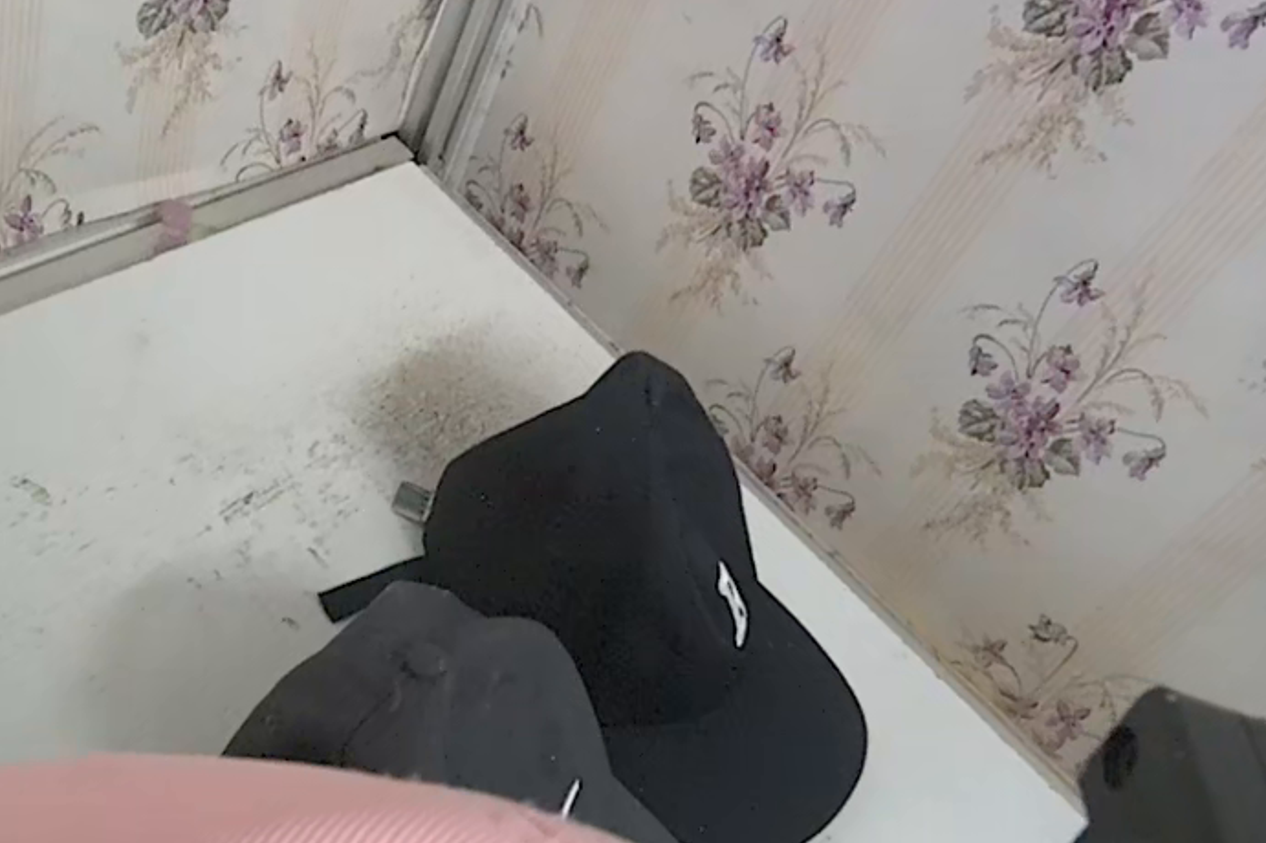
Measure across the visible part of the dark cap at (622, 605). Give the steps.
Actual span: about 24.9 cm
Endpoints: (462, 453), (837, 808)
Span in pixels = sqrt((837 - 462)^2 + (808 - 453)^2) = 516 px
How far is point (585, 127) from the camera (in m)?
0.823
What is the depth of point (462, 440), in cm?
68.8
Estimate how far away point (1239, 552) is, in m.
0.659
